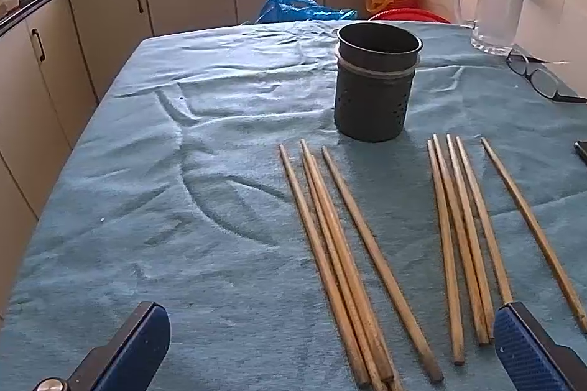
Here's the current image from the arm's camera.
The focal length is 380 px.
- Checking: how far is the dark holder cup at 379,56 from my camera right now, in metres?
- ~0.313 m
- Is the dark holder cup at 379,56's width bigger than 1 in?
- yes
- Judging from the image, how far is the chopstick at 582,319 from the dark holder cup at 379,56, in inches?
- ~10.6 in
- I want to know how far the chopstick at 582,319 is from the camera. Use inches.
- ~8.9 in
